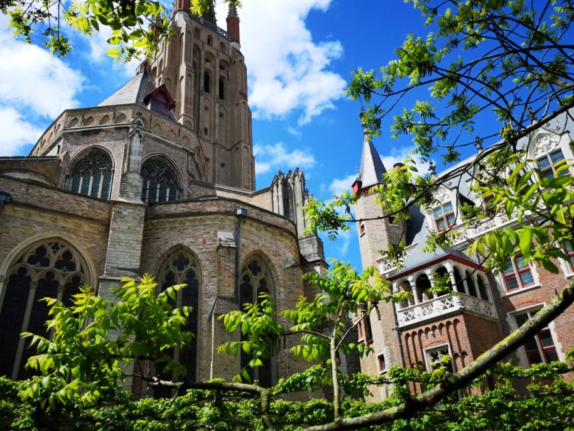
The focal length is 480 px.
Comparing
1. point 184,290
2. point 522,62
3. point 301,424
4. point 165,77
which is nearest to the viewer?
point 522,62

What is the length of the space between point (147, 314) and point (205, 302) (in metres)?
11.5

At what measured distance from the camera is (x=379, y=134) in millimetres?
7485

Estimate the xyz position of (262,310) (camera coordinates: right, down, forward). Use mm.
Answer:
(-357, 1352, 6877)

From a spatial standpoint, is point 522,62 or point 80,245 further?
point 80,245

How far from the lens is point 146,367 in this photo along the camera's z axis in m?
15.3

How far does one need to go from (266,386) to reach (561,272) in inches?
446

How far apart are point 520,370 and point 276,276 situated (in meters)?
8.98

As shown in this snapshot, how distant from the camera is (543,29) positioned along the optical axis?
693 centimetres

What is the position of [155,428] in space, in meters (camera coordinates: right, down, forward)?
(-3.04, 4.92, 11.04)

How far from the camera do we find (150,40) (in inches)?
213

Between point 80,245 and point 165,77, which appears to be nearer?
point 80,245

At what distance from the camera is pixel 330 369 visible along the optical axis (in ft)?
22.9

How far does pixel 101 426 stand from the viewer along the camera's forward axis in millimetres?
10776

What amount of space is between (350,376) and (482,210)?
1543 cm

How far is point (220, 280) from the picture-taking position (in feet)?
55.2

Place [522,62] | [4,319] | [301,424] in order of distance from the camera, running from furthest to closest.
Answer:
1. [4,319]
2. [301,424]
3. [522,62]

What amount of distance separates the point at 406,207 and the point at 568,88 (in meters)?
2.11

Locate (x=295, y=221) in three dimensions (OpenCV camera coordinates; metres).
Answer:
(0.42, 0.30, 24.24)

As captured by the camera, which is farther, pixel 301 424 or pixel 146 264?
pixel 146 264

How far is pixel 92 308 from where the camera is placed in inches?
206

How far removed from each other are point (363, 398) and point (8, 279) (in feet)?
44.5

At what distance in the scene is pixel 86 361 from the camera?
4.87 m
